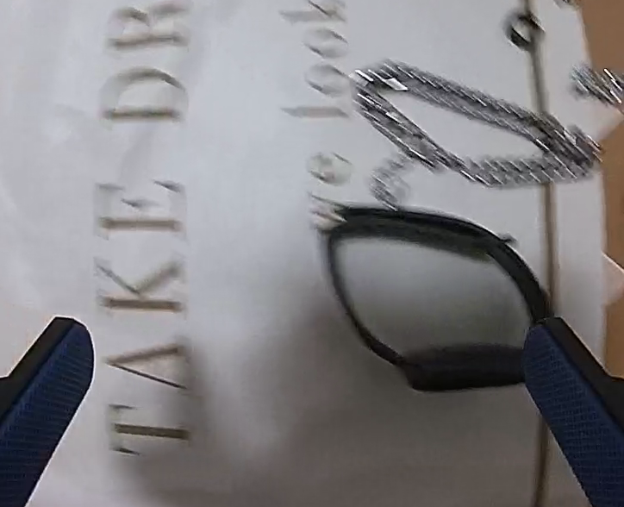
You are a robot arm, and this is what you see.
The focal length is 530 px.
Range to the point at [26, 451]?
3.2 inches
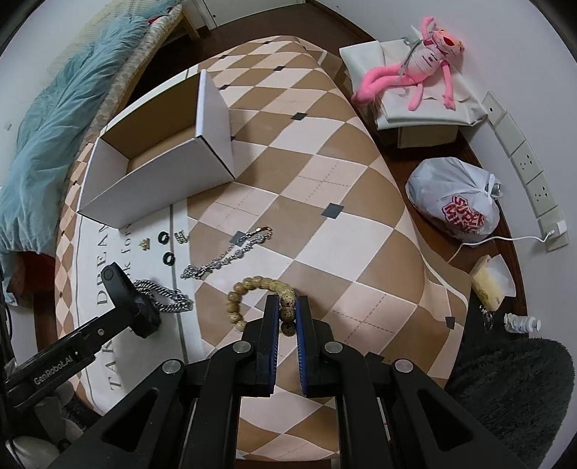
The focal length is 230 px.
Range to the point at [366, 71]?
21.8 inches
